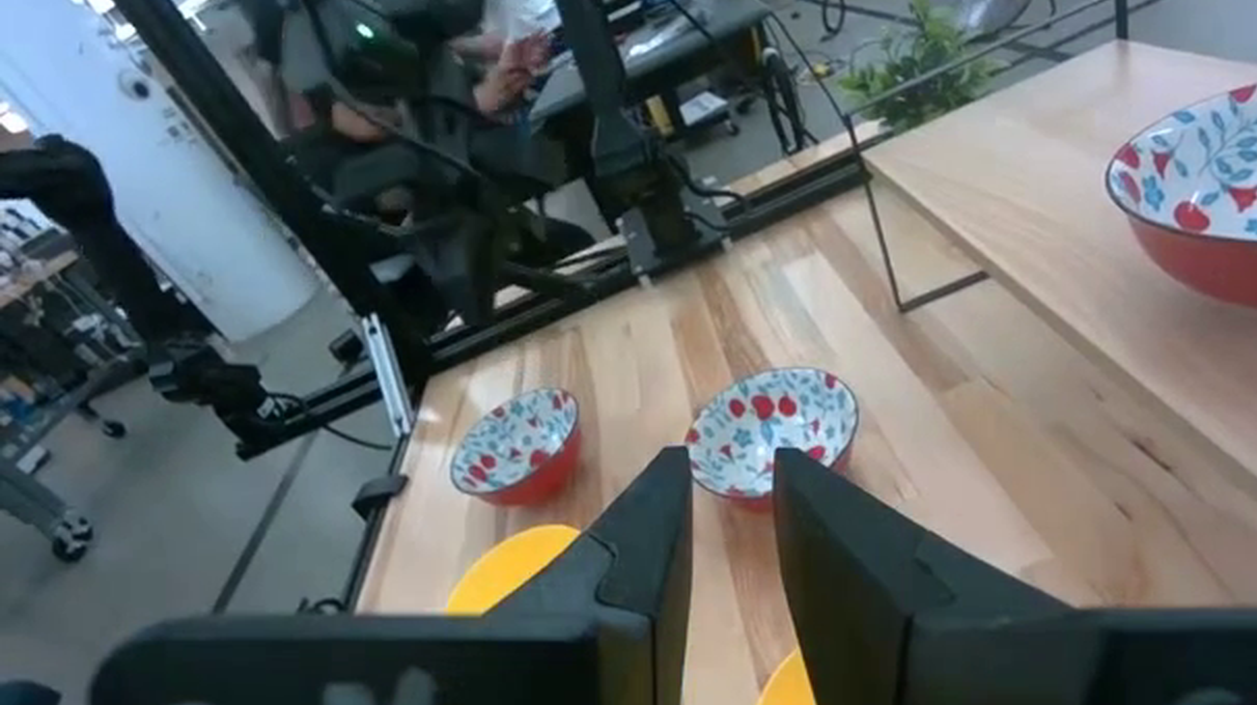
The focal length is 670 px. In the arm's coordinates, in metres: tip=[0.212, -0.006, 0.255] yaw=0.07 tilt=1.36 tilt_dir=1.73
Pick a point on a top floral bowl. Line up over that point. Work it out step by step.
Top floral bowl: pixel (1214, 181)
Going straight down, the gripper lands: below the picture
Error right in the picture ≈ 0.195 m
Error up in the picture ≈ 0.188 m
Picture right, in the arm's axes = (cos(yaw), sin(yaw)) = (cos(0.07), sin(0.07)) = (0.998, 0.070)
Picture up, in the arm's axes = (-sin(yaw), cos(yaw)) = (-0.070, 0.998)
Move = error right * picture right + error up * picture up = 0.195 * (0.998, 0.070) + 0.188 * (-0.070, 0.998) = (0.181, 0.201) m
Goal = tip + move = (0.212, -0.006) + (0.181, 0.201) = (0.393, 0.195) m
Distance to move = sqrt(0.181^2 + 0.201^2) = 0.270 m
Lined up before moving (within 0.02 m)? 0.270 >= 0.02, so no
